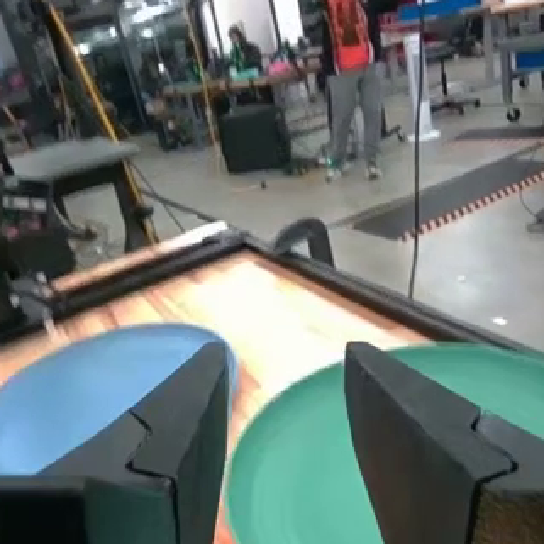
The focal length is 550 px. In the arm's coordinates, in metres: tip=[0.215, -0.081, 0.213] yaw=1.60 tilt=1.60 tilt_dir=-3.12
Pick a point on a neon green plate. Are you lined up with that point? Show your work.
Neon green plate: pixel (300, 516)
Spot straight below the gripper: below the image
Error right in the image ~ -0.021 m
Error up in the image ~ 0.185 m
Image right, in the arm's axes = (cos(yaw), sin(yaw)) = (cos(1.60), sin(1.60)) = (-0.029, 1.000)
Image up, in the arm's axes = (-sin(yaw), cos(yaw)) = (-1.000, -0.029)
Move = error right * image right + error up * image up = -0.021 * (-0.029, 1.000) + 0.185 * (-1.000, -0.029) = (-0.184, -0.026) m
Target = tip + move = (0.215, -0.081) + (-0.184, -0.026) = (0.031, -0.107) m
Length of the move = sqrt((-0.184)**2 + (-0.026)**2) = 0.186 m
Lined up (within 0.02 m)? 0.186 >= 0.02, so no
